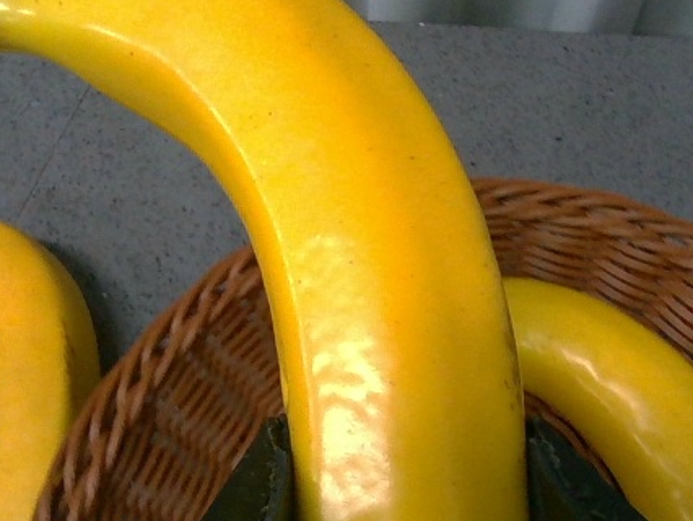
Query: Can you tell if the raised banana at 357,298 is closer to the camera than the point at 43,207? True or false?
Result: true
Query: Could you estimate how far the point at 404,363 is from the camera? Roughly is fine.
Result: 8cm
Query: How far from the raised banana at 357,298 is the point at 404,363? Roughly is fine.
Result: 1cm
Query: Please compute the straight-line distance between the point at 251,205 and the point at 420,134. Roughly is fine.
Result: 3cm
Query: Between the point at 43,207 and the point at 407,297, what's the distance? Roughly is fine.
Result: 29cm
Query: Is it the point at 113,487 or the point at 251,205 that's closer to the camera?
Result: the point at 251,205
